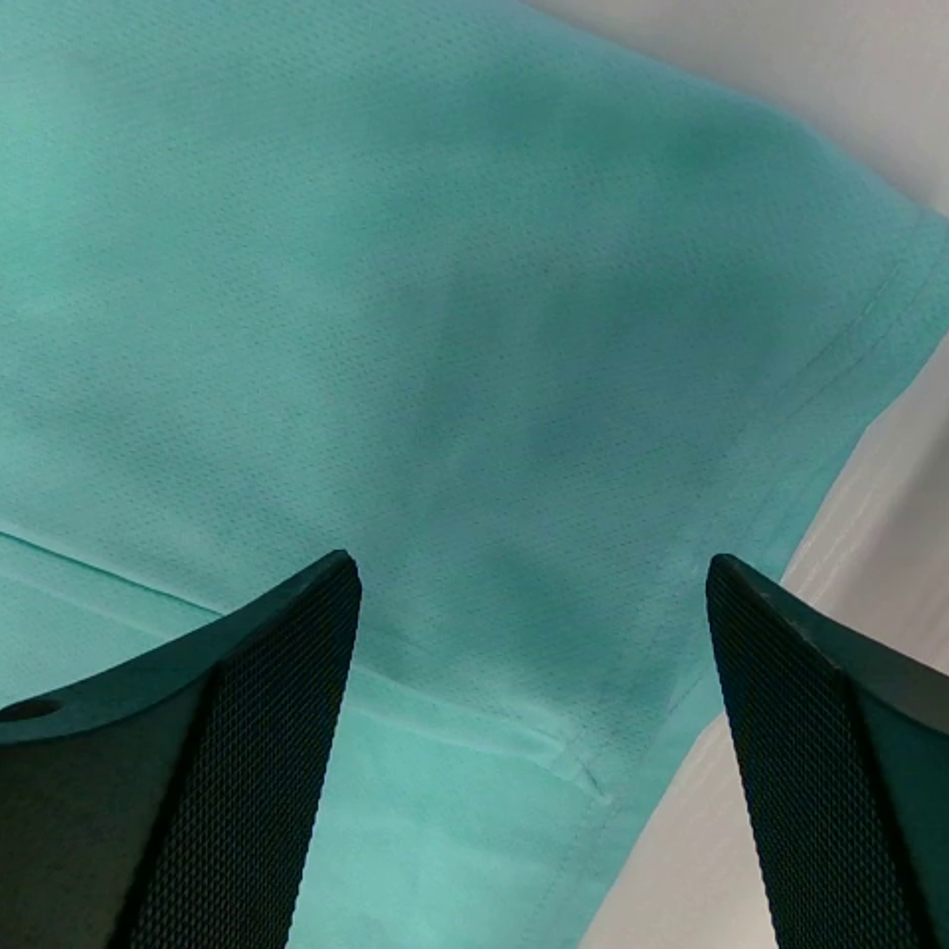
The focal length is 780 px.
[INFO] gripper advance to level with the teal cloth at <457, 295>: 4.5 centimetres
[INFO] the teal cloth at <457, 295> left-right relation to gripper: Left
